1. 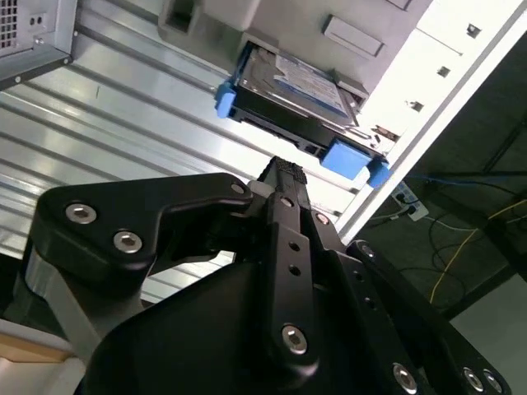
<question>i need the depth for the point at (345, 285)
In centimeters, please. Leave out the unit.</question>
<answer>9</answer>
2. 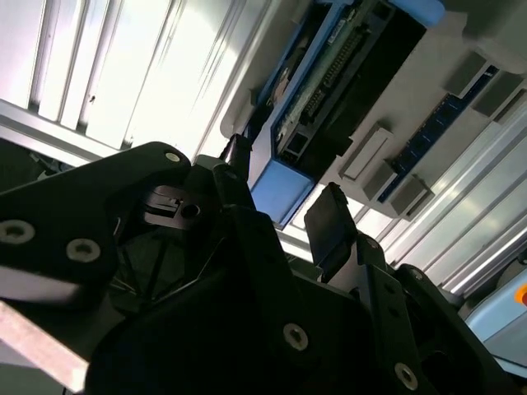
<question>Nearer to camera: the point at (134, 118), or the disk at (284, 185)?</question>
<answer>disk at (284, 185)</answer>
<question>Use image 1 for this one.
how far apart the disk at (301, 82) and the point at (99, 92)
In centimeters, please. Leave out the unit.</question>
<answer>23</answer>
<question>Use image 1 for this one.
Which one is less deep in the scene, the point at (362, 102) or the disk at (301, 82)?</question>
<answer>disk at (301, 82)</answer>
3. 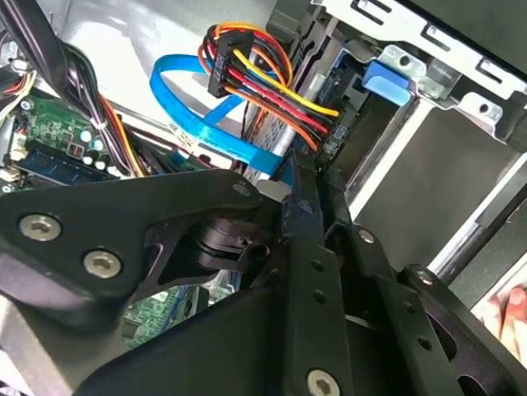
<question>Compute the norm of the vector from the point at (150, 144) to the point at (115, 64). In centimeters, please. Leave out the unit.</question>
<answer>8</answer>
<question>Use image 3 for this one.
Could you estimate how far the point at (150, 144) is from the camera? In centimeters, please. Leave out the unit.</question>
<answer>27</answer>
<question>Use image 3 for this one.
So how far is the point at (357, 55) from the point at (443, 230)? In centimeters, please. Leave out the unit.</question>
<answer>10</answer>
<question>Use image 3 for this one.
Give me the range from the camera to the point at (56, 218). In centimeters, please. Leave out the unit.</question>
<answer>8</answer>
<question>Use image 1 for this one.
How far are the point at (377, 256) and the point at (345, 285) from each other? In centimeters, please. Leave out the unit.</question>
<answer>4</answer>
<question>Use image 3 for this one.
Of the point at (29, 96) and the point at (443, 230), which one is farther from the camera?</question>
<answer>point at (29, 96)</answer>
